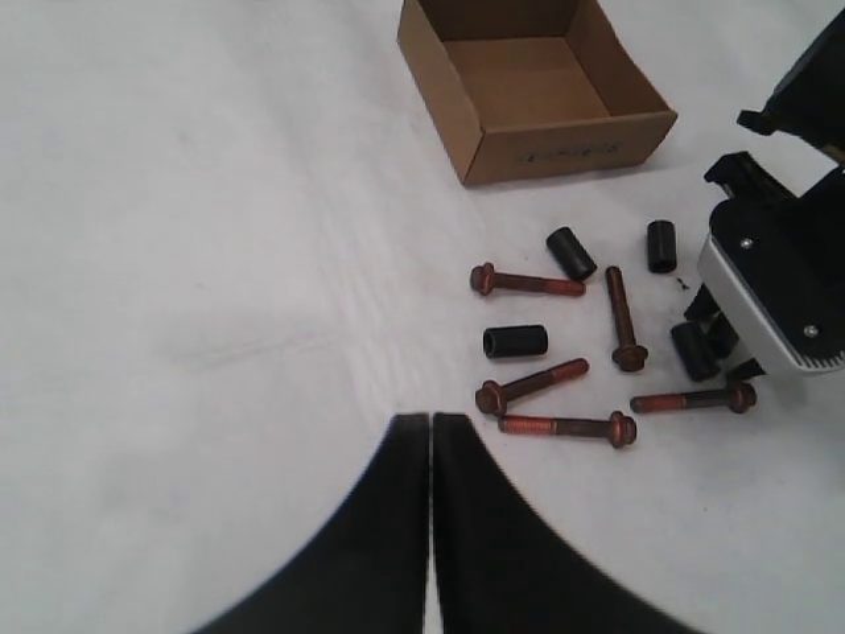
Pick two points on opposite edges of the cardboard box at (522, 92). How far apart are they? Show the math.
True size ≈ 16.5 cm
Edges: (421, 92), (658, 92)
Size in pixels = 658 - 421 = 237 px
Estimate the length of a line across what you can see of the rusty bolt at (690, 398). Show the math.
True size ≈ 7.5 cm
Edges: (631, 398), (757, 398)
Size in pixels = 757 - 631 = 126 px
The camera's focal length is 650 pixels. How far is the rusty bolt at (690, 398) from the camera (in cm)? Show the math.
Depth = focal length * true size / size in pixels = 650 * 7.5 / 126 = 38.7 cm
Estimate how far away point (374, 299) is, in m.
0.381
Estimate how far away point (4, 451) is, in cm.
31.2
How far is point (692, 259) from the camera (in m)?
0.451
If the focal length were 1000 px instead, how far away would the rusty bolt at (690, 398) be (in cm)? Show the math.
Depth = focal length * true size / size in pixels = 1000 * 7.5 / 126 = 59.5 cm
